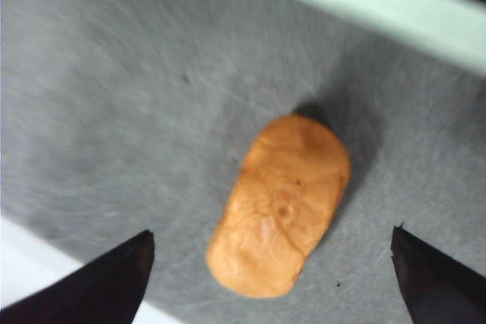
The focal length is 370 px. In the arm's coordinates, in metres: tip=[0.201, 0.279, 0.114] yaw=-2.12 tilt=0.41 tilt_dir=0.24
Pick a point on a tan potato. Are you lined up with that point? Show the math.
Tan potato: pixel (292, 179)
Spot straight below the gripper: (303, 211)
Offset right in the picture ≈ -0.005 m
Offset up in the picture ≈ 0.014 m
Picture right, in the arm's axes = (cos(yaw), sin(yaw)) = (cos(-2.12), sin(-2.12)) = (-0.522, -0.853)
Picture up, in the arm's axes = (-sin(yaw), cos(yaw)) = (0.853, -0.522)
Move = offset right × picture right + offset up × picture up = -0.005 × (-0.522, -0.853) + 0.014 × (0.853, -0.522) = (0.015, -0.003) m
Goal = tip + move = (0.201, 0.279) + (0.015, -0.003) = (0.216, 0.276) m
Distance to move = √(0.015² + (-0.003)²) = 0.015 m
Lined up (within 0.02 m)? 0.015 < 0.02, so yes
